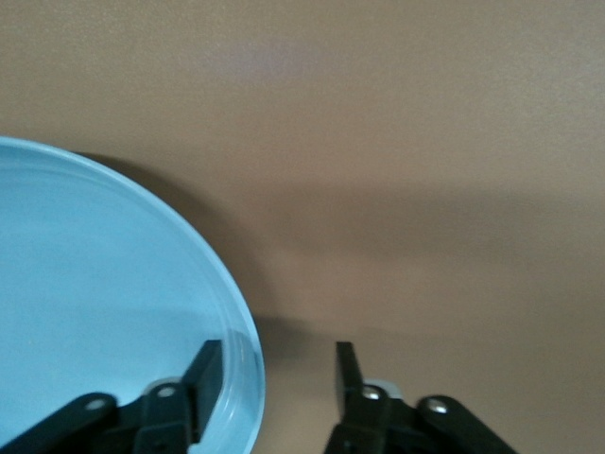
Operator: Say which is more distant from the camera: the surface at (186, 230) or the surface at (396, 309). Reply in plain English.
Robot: The surface at (396, 309) is deeper.
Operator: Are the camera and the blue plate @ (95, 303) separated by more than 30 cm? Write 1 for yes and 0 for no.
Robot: 0
